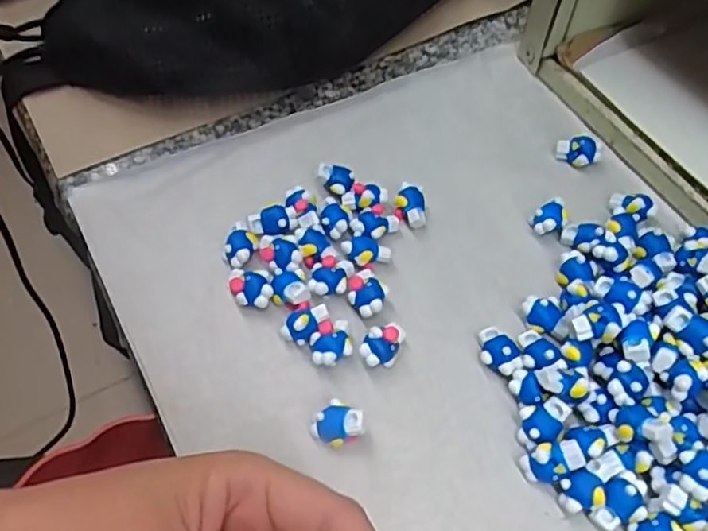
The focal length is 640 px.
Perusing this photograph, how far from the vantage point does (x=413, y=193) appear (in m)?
0.301

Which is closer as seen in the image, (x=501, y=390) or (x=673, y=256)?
(x=501, y=390)

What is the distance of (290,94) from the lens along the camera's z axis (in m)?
0.343

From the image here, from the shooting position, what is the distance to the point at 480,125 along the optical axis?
1.108 ft

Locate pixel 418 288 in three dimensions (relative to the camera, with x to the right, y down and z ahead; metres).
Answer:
(0.029, 0.010, 0.286)

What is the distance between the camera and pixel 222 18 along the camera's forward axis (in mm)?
321

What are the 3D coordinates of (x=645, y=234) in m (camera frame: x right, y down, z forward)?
(0.134, -0.014, 0.292)

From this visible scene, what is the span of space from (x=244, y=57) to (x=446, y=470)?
0.738 ft

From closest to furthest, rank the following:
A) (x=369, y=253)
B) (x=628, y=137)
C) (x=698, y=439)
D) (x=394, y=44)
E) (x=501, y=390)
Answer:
(x=698, y=439) → (x=501, y=390) → (x=369, y=253) → (x=628, y=137) → (x=394, y=44)

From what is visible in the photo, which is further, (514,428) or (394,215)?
(394,215)

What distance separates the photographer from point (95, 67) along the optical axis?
13.37 inches

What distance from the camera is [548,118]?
345 millimetres

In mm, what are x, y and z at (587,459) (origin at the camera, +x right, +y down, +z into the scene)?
(85, 71, 232)

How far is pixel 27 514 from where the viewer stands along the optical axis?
168mm

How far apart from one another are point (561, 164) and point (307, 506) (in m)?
0.226

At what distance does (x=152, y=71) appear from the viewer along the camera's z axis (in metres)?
0.337

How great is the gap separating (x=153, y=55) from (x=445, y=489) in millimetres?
256

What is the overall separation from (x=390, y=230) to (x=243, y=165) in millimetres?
81

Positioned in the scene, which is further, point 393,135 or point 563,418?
point 393,135

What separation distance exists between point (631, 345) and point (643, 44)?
0.637ft

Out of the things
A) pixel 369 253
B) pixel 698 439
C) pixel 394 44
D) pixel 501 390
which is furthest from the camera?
pixel 394 44

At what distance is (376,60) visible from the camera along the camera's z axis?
0.362 m

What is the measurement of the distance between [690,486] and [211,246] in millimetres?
217
